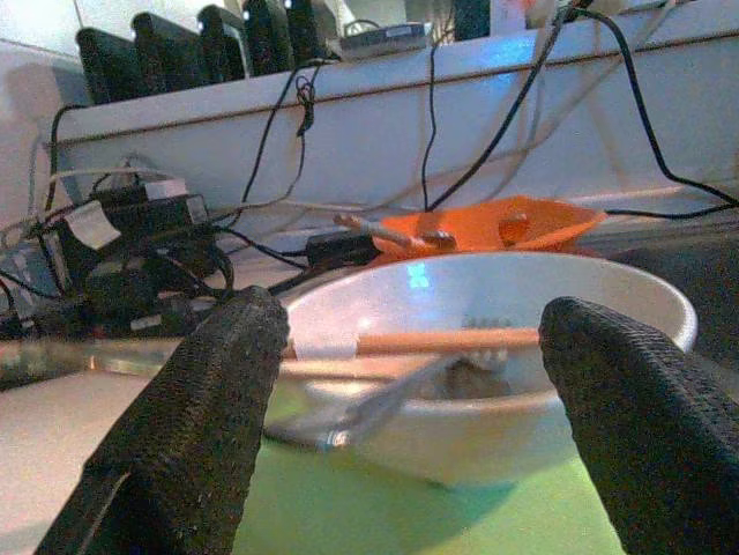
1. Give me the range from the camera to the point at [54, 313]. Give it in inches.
14.9 in
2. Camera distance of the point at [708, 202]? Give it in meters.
0.534 m
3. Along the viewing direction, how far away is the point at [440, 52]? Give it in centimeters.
52.3 cm
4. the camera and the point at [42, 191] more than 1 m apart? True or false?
false
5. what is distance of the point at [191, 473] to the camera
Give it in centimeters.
6.1 cm
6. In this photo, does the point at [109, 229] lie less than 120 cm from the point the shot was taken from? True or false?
true
